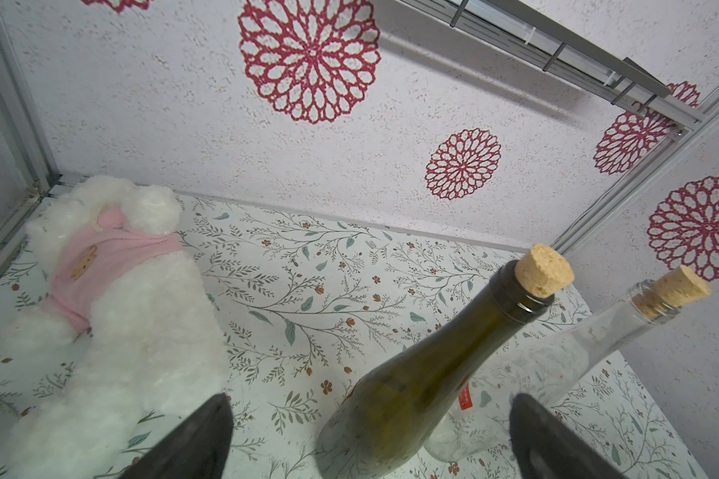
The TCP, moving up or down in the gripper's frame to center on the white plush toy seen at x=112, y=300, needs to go 0.092 meters down.
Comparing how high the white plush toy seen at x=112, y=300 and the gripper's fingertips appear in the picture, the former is higher.
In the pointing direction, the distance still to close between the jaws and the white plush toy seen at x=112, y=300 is 0.173 meters.
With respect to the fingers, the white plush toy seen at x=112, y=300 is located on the left.
